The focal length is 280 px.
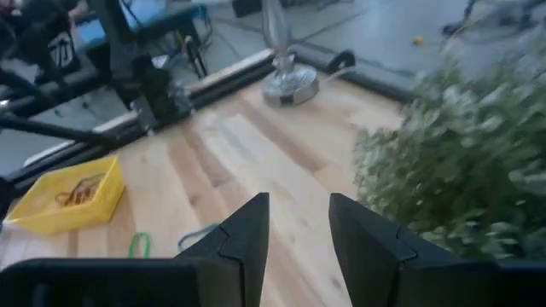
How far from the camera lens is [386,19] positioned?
3.156 metres

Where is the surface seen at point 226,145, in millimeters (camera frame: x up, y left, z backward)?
(19, 93, -536)

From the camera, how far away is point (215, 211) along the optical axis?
414 mm

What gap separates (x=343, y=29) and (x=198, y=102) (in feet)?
10.172

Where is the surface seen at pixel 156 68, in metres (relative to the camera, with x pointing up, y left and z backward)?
(0.186, 0.254, -0.593)

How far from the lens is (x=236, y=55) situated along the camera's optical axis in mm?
3148

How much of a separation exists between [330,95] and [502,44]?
96.77 inches

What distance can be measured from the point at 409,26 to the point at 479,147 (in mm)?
3318

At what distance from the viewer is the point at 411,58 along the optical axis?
2371 mm

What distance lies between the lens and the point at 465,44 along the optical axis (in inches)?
91.70

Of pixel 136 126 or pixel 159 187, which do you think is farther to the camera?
pixel 136 126

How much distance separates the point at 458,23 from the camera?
262.9cm

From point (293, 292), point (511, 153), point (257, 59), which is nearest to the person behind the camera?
point (511, 153)

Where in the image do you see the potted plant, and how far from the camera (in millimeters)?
[461,162], 140 millimeters

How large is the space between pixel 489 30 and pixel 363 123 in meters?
2.808

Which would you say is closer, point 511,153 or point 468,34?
point 511,153

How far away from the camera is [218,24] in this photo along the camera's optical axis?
4380mm

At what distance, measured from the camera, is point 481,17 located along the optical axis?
2.574m
